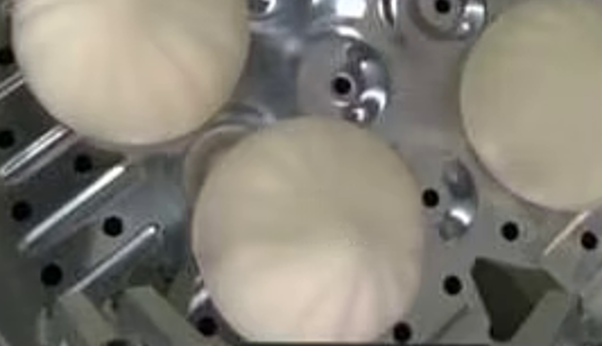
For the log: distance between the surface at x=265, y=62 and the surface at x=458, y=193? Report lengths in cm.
8.3 cm
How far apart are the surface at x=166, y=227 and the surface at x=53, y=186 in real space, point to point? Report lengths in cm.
3.9 cm
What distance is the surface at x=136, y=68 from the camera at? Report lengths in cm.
22.2 cm
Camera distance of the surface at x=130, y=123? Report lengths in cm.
23.1 cm
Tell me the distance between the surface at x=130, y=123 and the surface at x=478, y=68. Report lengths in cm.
12.0 cm
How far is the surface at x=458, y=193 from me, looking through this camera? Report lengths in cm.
27.0 cm
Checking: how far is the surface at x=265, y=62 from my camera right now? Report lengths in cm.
26.5 cm
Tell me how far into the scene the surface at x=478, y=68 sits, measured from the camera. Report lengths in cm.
26.1 cm
